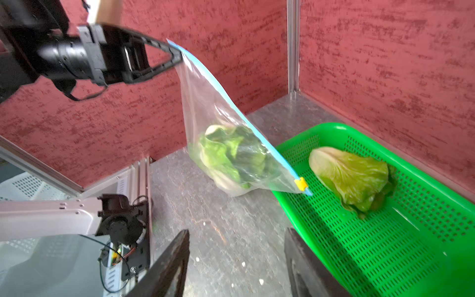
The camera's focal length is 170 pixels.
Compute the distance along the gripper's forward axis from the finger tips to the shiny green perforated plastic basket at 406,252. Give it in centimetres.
14.4 centimetres
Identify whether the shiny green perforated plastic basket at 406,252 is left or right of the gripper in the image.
Right
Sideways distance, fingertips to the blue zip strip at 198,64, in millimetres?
Left by 53 millimetres
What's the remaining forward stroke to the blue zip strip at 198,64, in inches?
7.7 inches
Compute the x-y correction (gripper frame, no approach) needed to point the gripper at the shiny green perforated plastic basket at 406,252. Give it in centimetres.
Right by 33.4 centimetres, then down by 23.1 centimetres
